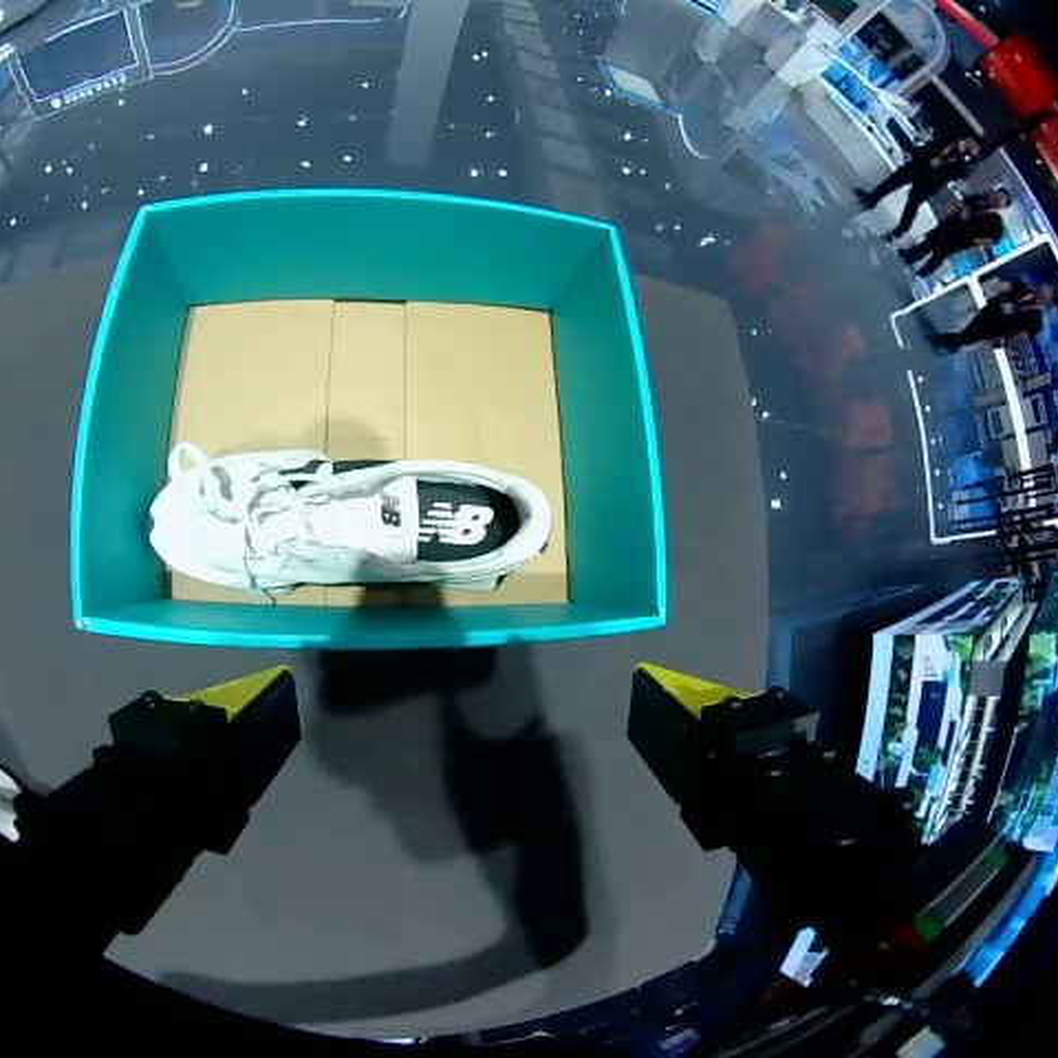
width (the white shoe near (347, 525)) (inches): 2.9
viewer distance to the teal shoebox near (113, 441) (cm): 24.6
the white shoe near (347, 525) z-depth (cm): 28.0
